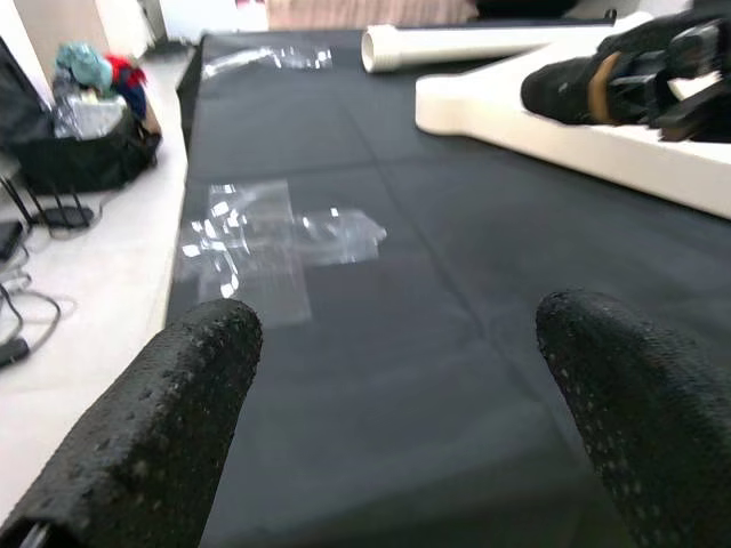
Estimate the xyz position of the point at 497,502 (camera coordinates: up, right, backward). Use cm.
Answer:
(-8.4, 4.7, -17.3)

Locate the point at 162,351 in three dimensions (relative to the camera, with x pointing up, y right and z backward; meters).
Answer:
(-0.012, -0.032, -0.072)

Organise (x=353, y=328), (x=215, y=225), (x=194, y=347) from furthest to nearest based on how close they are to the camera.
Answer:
(x=215, y=225) → (x=353, y=328) → (x=194, y=347)

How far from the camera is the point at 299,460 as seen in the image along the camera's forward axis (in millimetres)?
181

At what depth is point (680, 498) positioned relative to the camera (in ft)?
0.204

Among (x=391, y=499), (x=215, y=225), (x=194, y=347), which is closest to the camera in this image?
(x=194, y=347)

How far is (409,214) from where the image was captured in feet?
1.079

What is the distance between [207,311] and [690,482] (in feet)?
0.258

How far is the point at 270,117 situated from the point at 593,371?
456 millimetres

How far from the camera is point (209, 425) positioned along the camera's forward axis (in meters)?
0.074

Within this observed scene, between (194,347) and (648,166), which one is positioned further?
(648,166)

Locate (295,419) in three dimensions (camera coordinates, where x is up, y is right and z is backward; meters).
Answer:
(-0.060, -0.032, -0.195)

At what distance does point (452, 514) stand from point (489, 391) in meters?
0.057

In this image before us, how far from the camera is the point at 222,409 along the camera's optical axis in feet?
0.262

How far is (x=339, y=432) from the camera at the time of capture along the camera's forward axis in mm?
191

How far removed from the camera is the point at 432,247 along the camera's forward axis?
297mm

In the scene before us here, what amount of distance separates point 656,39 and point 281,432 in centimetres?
21.4

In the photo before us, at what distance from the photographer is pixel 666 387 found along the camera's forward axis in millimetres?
65

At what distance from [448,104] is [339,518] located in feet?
1.207

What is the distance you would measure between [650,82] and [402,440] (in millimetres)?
172

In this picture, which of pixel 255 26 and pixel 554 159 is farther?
pixel 255 26

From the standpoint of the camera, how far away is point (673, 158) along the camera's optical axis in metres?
0.328

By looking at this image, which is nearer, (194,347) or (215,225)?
(194,347)
